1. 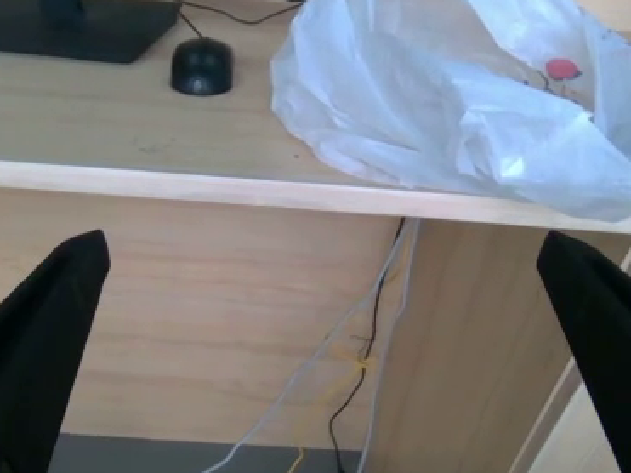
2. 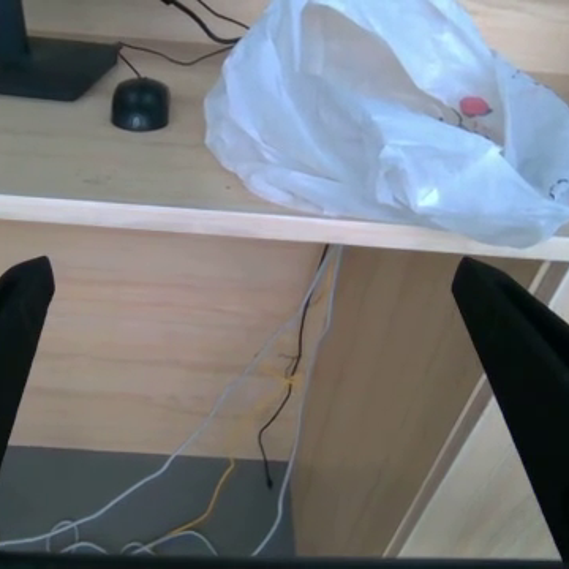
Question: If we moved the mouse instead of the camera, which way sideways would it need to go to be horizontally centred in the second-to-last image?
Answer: Right.

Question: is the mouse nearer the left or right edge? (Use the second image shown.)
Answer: Left.

